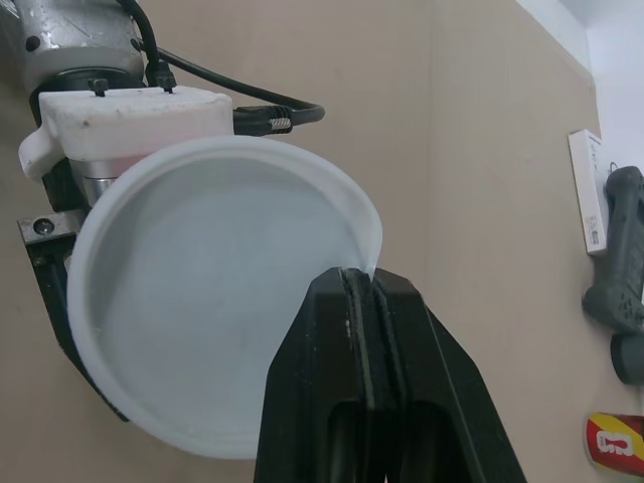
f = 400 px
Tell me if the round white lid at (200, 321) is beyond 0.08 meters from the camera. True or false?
true
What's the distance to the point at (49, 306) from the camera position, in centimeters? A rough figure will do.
15 centimeters
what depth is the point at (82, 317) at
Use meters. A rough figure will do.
0.08 meters
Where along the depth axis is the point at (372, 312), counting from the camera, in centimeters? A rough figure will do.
7 centimeters
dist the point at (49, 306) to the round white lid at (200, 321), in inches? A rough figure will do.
4 inches
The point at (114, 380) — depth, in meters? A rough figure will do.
0.08 meters
